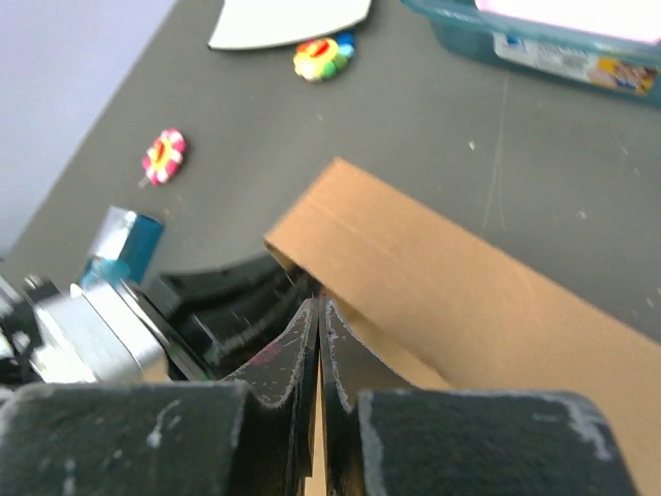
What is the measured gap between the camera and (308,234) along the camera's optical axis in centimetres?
19.8

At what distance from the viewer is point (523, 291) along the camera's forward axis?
0.180 m

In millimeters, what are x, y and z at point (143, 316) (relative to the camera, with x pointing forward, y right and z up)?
(148, -69, -24)

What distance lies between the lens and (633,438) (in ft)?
0.518

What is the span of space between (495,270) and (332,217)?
8.0 cm

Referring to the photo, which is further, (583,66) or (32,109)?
(32,109)

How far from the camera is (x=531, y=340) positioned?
17.3cm

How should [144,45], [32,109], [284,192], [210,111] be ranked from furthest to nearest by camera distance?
1. [144,45]
2. [32,109]
3. [210,111]
4. [284,192]

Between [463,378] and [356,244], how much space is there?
0.076 meters

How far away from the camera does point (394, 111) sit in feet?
1.376

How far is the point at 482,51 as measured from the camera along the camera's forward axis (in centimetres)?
37.7

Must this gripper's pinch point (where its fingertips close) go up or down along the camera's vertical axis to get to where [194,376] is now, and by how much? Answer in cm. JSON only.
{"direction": "down", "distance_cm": 3.5}

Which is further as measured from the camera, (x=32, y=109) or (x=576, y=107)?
(x=32, y=109)

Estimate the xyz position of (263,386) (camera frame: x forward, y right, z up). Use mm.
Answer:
(74, -12, -25)

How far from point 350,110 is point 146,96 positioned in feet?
1.042

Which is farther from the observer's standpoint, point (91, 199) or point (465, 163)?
point (91, 199)

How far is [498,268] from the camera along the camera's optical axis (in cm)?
18.5

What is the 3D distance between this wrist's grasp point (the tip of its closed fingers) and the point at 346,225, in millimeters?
60

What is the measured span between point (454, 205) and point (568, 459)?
356 mm

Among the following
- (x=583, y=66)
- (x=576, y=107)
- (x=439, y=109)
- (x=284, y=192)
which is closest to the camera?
(x=583, y=66)

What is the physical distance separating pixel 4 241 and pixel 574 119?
755mm

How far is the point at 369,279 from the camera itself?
18.8 centimetres

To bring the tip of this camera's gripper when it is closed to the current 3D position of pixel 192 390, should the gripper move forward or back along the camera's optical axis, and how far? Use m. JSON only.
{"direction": "back", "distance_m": 0.115}

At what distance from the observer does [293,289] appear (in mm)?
227

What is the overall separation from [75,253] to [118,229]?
0.411ft

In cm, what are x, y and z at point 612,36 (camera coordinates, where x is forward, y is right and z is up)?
(27.8, 19.6, 14.9)

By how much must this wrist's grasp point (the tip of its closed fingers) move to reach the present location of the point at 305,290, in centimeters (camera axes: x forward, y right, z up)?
(9.3, -1.1, -0.3)
